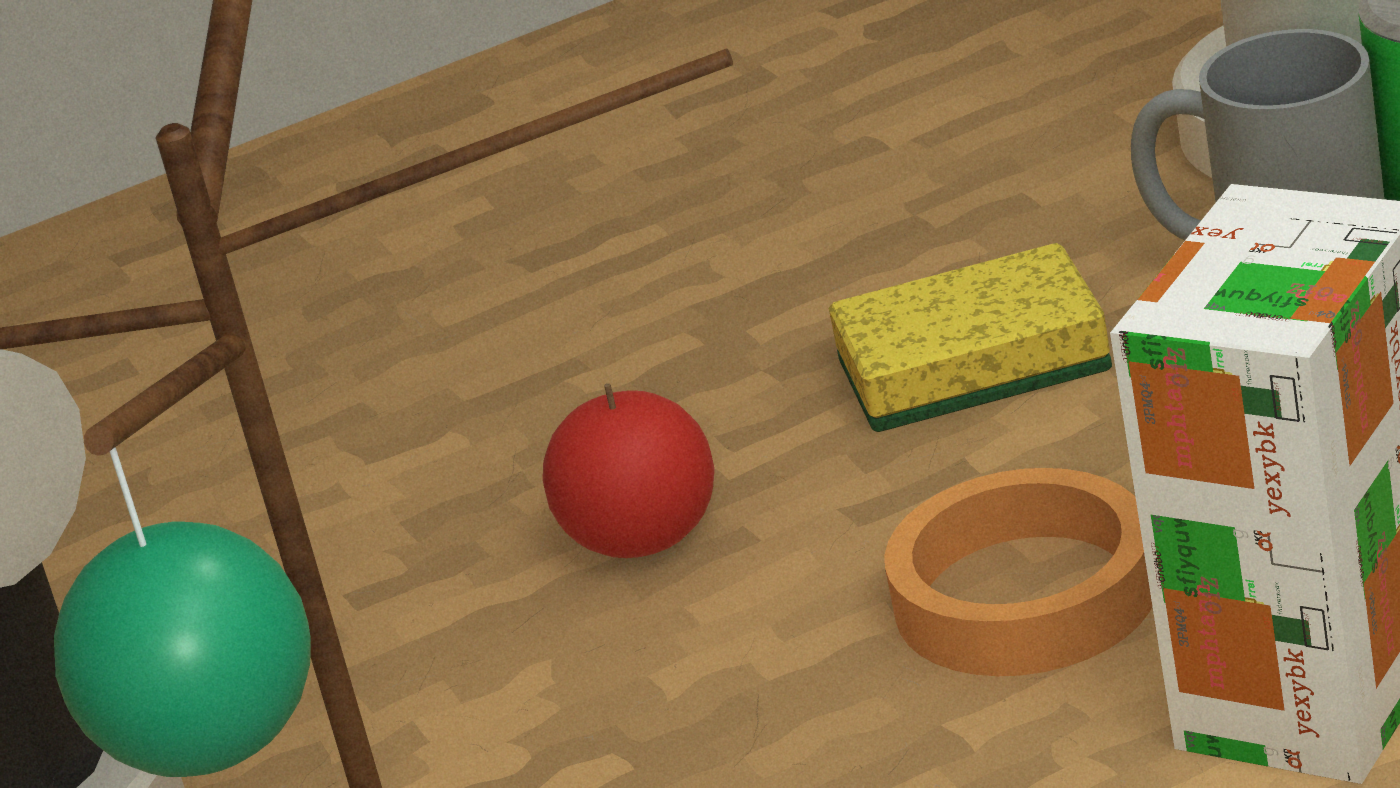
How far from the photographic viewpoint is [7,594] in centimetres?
126.6

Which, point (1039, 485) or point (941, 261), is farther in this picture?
point (941, 261)

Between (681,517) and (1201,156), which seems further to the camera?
(1201,156)

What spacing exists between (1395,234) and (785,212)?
0.483 metres

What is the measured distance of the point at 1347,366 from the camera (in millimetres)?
1175

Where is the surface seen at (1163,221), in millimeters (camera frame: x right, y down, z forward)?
(187, -70, 1511)

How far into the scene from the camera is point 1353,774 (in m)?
1.231

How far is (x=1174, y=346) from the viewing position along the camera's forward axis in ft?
3.845

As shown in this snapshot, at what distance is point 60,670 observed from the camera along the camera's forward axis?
3.170ft

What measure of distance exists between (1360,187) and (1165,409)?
0.296 m

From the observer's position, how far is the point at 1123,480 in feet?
4.635

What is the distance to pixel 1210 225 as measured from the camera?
122.6cm

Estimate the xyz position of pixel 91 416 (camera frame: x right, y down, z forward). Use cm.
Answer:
(-26.1, 1.0, 160.6)

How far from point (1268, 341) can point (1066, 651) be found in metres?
0.196

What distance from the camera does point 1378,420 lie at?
3.950ft

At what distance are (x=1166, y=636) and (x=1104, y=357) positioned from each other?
0.256 metres

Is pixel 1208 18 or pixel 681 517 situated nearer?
pixel 681 517
